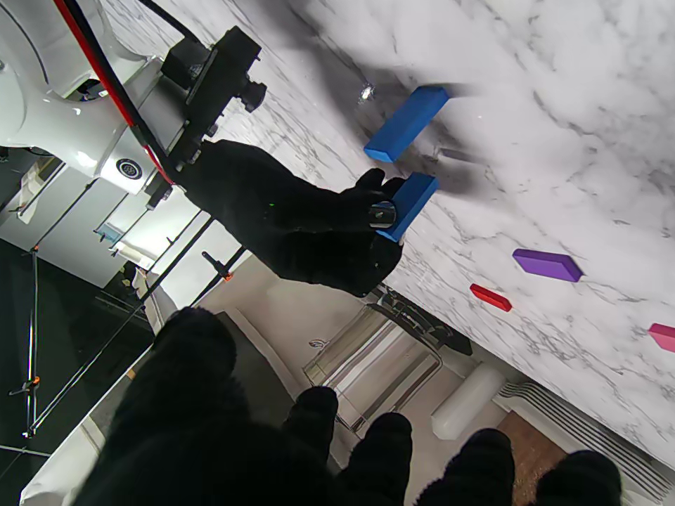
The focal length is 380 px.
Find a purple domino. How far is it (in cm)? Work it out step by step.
Position in the image: (545, 264)
Edges: (513, 256), (581, 270)
Size in the image = √((581 - 513)² + (270 - 256)²) = 69 px
Actual size ≈ 4.6 cm
Depth = focal length · actual size / size in the image = 380 · 4.6 / 69 = 25.3 cm
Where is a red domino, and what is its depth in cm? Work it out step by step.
Position in the image: (495, 299)
Edges: (470, 287), (511, 307)
Size in the image = √((511 - 470)² + (307 - 287)²) = 46 px
Actual size ≈ 4.6 cm
Depth = focal length · actual size / size in the image = 380 · 4.6 / 46 = 38.0 cm
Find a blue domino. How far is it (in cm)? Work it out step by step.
Position in the image: (395, 135)
Edges: (375, 158), (440, 86)
Size in the image = √((440 - 375)² + (158 - 86)²) = 97 px
Actual size ≈ 4.7 cm
Depth = focal length · actual size / size in the image = 380 · 4.7 / 97 = 18.4 cm
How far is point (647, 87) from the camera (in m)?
0.12
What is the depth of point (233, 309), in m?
1.14
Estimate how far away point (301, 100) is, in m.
0.32
